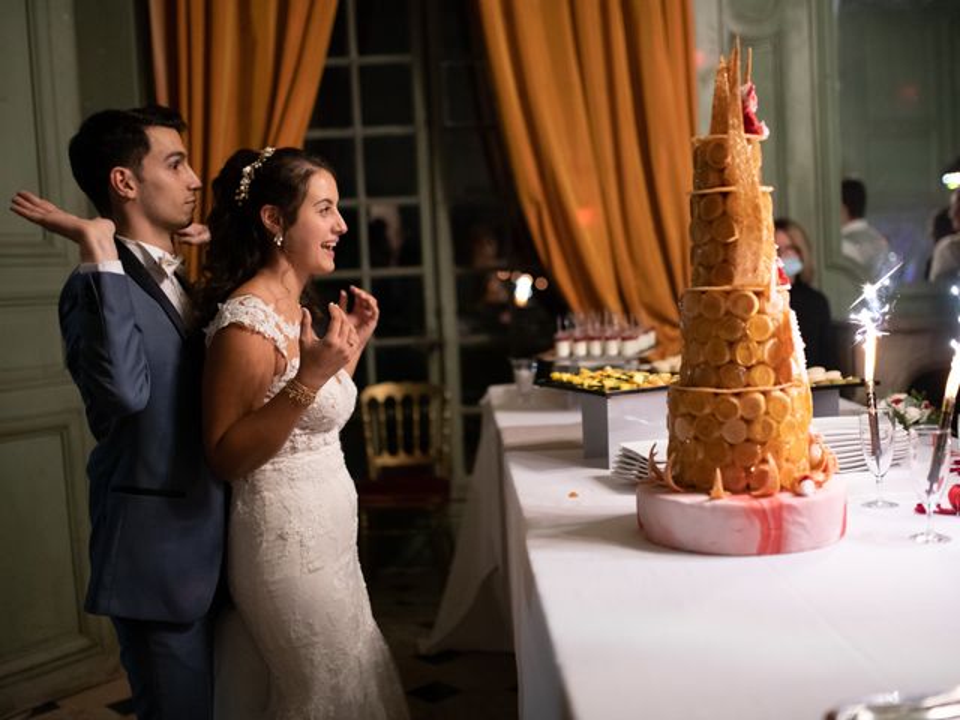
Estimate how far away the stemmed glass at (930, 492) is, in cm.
177.8
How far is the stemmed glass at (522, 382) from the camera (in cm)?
381.8
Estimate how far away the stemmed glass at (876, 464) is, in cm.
194.0
